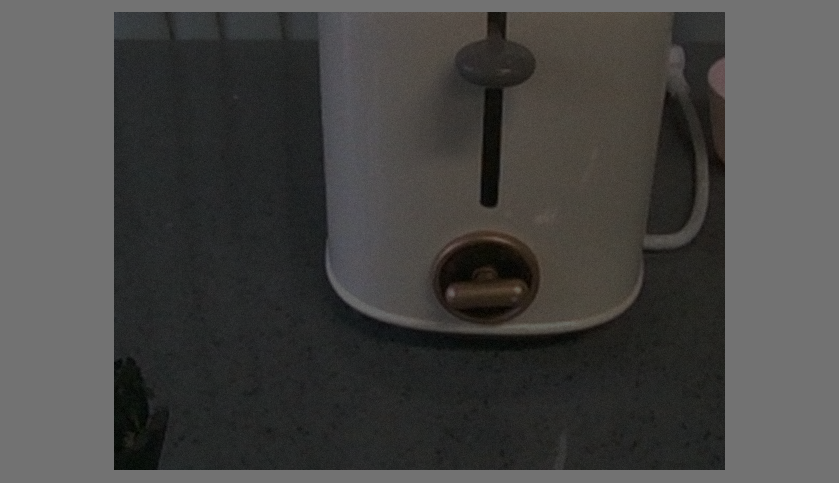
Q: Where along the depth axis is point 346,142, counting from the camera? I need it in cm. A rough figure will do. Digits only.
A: 30
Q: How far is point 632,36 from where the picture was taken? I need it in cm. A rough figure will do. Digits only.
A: 27
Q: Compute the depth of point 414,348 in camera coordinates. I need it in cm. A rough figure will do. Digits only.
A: 34
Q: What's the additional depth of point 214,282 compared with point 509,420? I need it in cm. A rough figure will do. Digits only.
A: 7
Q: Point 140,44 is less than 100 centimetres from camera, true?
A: Yes.
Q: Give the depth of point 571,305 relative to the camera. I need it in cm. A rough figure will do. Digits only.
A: 32
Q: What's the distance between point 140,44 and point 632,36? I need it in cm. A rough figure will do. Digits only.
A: 46
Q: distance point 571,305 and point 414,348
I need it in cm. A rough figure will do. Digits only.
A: 7
